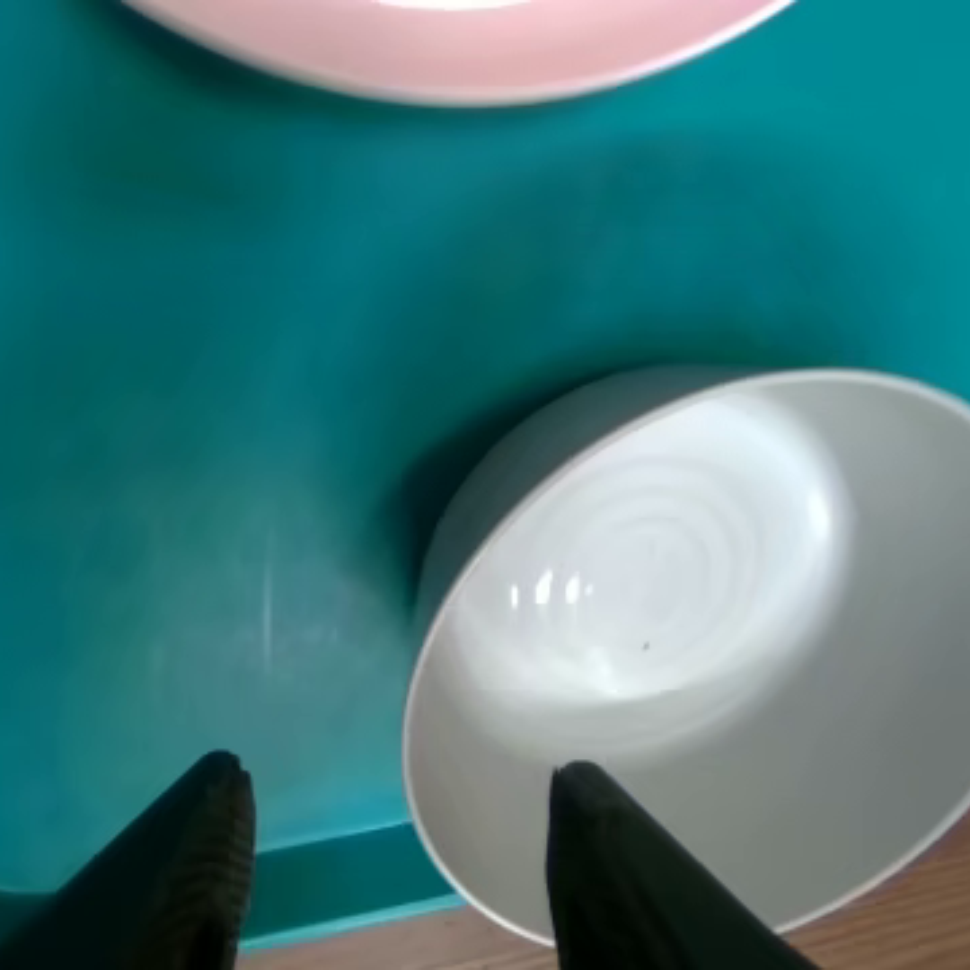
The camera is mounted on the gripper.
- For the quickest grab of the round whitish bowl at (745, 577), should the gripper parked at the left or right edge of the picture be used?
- right
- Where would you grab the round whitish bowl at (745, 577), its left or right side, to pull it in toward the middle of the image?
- left
